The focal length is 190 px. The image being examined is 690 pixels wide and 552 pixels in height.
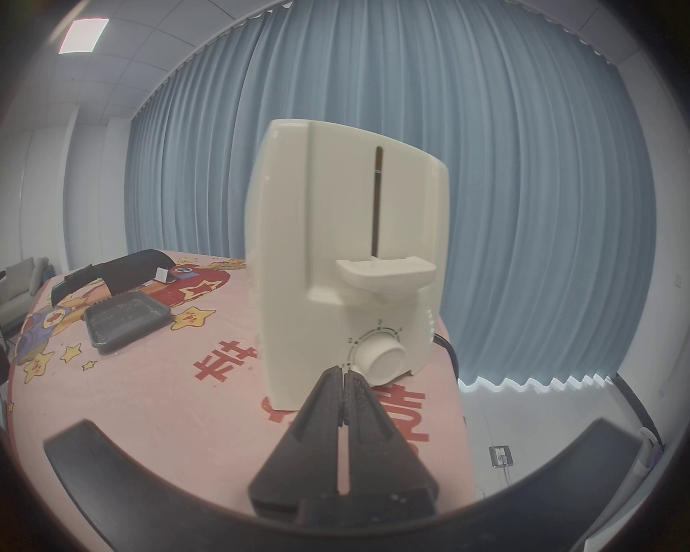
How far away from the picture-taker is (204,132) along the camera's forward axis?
39.77 inches

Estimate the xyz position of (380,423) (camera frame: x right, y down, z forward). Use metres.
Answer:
(0.012, 0.050, 0.053)

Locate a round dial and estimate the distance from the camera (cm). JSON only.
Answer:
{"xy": [380, 355], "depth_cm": 9.6}

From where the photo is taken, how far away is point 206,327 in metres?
0.18

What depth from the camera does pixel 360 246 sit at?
0.293ft

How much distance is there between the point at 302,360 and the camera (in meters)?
0.09

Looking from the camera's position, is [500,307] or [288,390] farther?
[500,307]

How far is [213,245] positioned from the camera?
1.20 metres

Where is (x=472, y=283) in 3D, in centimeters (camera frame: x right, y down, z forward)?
(62.2, 3.7, 80.3)

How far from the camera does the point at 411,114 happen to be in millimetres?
671

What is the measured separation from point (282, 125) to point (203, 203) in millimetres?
1608

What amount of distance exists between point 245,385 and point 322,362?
0.07 meters

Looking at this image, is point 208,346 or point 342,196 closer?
point 342,196

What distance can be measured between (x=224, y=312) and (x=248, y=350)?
0.314ft

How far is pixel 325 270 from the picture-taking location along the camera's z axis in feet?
0.28

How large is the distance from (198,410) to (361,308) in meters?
0.13

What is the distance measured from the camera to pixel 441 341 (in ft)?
0.57

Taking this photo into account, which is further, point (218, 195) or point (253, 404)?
point (218, 195)
